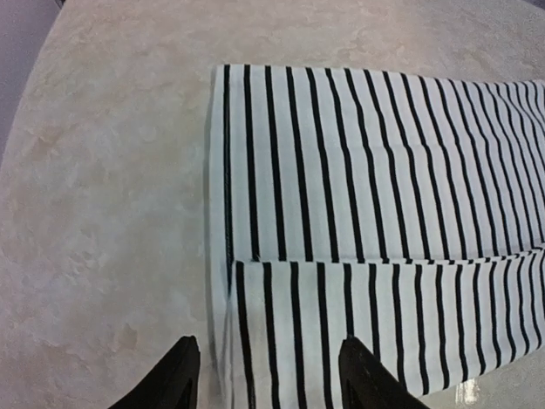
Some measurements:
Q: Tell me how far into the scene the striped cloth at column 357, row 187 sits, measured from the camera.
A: Close to 22.1 cm.
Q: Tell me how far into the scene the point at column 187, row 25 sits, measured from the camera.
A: Close to 26.8 cm.
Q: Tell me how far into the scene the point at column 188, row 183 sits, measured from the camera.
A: Close to 22.0 cm.
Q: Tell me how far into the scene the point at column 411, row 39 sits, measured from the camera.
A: Close to 26.7 cm.
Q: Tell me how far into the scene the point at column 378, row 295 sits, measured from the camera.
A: Close to 19.8 cm.
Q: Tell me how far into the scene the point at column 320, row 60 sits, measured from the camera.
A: Close to 25.4 cm.
